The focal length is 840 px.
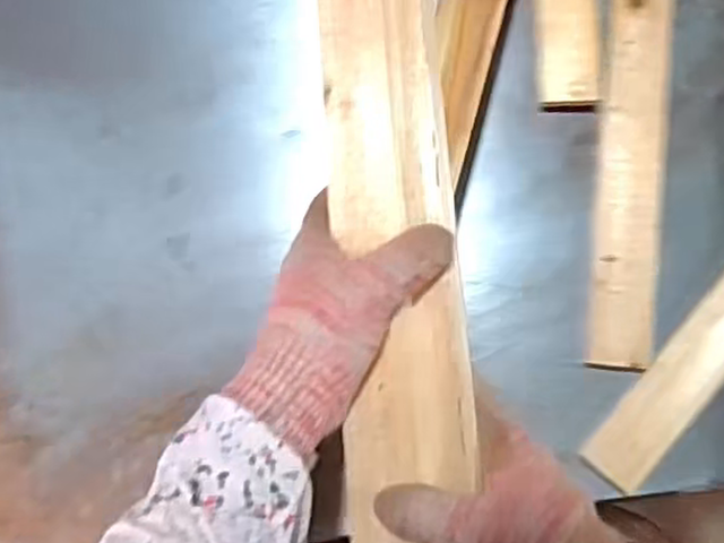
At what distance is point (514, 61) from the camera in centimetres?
57.1

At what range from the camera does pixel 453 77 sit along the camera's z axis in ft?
1.600

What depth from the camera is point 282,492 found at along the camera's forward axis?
403 millimetres

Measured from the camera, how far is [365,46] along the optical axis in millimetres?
452

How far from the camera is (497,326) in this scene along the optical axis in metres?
0.575

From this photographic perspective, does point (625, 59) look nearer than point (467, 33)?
No

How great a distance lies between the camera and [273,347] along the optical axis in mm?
423

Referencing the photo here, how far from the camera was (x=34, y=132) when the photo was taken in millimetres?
588

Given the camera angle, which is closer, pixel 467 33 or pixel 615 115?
pixel 467 33

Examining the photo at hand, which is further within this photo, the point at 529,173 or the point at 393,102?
the point at 529,173

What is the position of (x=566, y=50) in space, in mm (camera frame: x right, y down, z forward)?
(139, -151, 556)

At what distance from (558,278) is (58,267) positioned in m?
0.342

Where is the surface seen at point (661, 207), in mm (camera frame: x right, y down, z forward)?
(202, -44, 559)

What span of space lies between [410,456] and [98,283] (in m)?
0.261

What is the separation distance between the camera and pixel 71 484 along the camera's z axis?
580 millimetres

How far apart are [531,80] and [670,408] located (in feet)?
0.773

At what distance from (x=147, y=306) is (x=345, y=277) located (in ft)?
0.670

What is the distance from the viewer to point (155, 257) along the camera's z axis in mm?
583

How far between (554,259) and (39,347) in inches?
14.02

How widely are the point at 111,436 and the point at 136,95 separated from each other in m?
0.233

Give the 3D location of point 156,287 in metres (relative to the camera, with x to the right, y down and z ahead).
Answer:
(-0.139, 0.010, 0.583)
